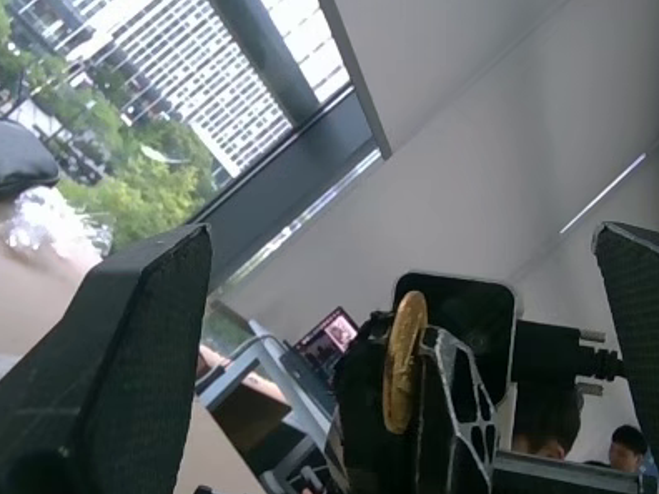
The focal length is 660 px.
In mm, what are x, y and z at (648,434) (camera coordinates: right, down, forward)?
(43, 25, 88)

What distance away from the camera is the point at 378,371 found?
11.5cm

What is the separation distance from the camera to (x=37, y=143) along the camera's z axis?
775 mm

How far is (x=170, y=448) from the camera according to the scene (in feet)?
0.278

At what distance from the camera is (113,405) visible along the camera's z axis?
0.214 feet

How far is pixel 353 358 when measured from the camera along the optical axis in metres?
0.120

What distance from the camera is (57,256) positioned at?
0.741m

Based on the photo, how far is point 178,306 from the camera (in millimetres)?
86

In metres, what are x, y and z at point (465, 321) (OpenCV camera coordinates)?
(0.037, 0.020, 0.177)

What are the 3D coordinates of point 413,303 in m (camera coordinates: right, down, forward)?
(0.015, 0.010, 0.118)

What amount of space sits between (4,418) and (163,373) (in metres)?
0.021

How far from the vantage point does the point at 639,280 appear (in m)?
0.089

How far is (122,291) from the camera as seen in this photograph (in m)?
0.074
